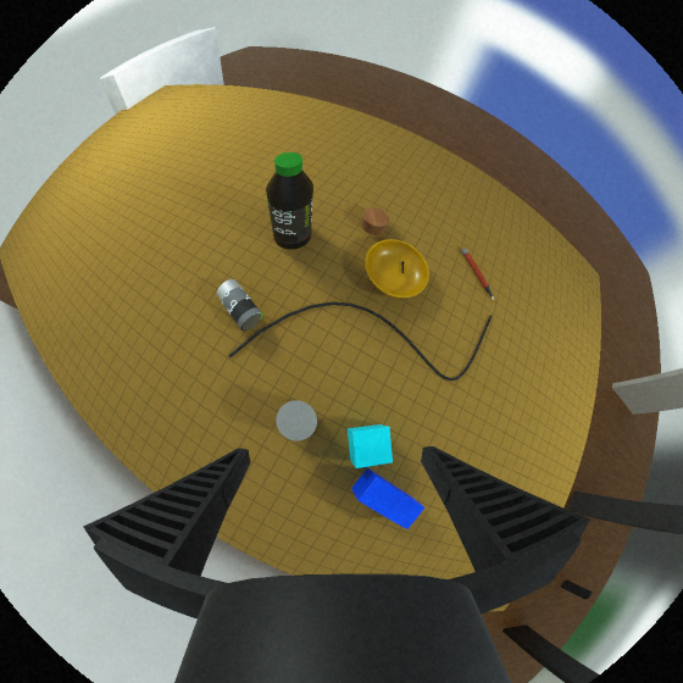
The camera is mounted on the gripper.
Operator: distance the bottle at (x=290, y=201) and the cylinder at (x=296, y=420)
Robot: 238 mm
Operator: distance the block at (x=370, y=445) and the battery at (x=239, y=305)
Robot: 220 mm
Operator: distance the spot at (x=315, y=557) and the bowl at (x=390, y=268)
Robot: 417 mm
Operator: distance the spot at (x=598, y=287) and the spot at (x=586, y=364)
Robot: 271 mm
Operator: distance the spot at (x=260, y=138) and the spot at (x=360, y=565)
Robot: 773 mm
